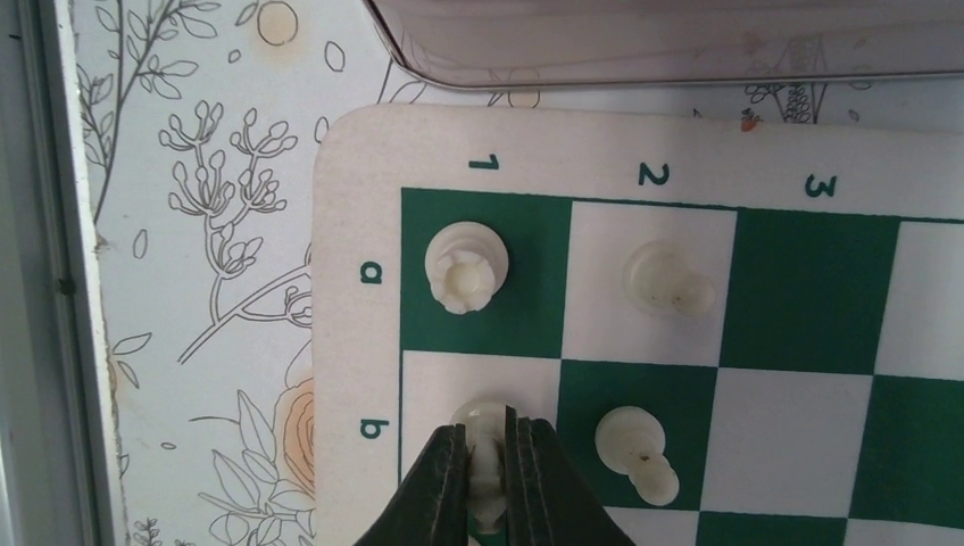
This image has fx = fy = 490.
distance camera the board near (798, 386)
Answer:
It's roughly 114mm from the lens.
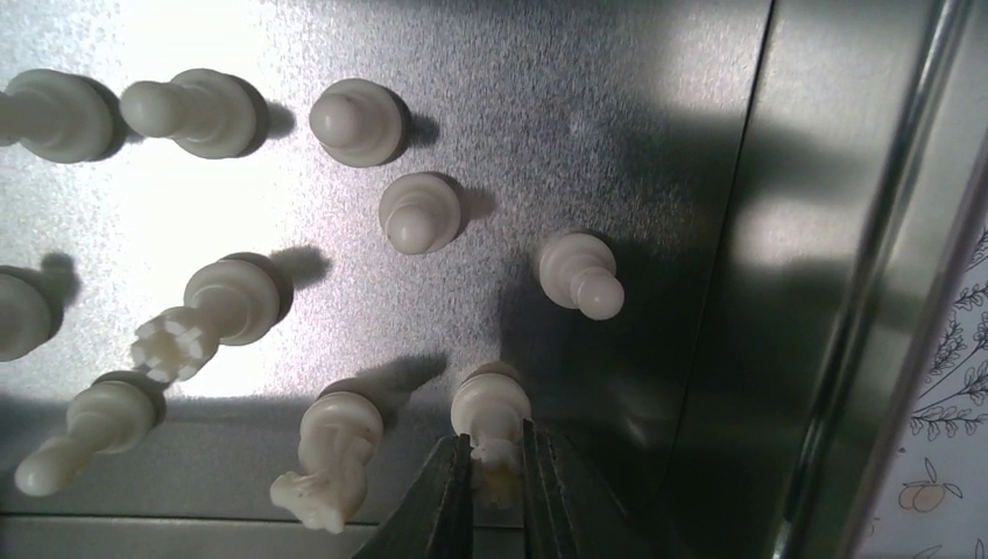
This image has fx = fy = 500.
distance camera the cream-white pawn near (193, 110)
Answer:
It's roughly 82mm from the lens.
